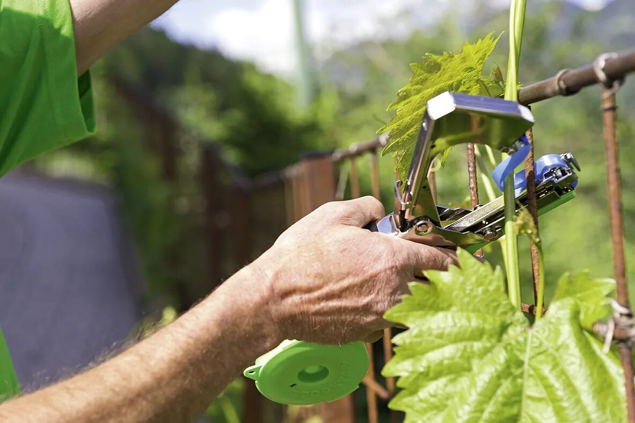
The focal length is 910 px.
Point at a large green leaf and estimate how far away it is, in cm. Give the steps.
Position in the image: (503, 352)
Edges: (394, 338), (619, 367)
Span in pixels = √((619 − 394)² + (367 − 338)²) = 227 px
Actual span ≈ 10.4 cm
Distance from the camera = focal length × actual span / span in pixels = 910 × 10.4 / 227 = 41.7 cm
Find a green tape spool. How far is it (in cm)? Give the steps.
Position in the image: (309, 371)
Edges: (247, 377), (369, 365)
Span in pixels = √((369 − 247)² + (377 − 365)²) = 123 px
Actual span ≈ 7.2 cm
Distance from the camera = focal length × actual span / span in pixels = 910 × 7.2 / 123 = 53.3 cm
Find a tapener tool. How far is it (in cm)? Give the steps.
Position in the image: (423, 226)
Edges: (278, 402), (527, 109)
Span in pixels = √((527 − 278)² + (402 − 109)²) = 385 px
Actual span ≈ 20.4 cm
Distance from the camera = focal length × actual span / span in pixels = 910 × 20.4 / 385 = 48.2 cm
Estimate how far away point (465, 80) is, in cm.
49.3
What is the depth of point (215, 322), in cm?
50.1
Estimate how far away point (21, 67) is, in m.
0.73
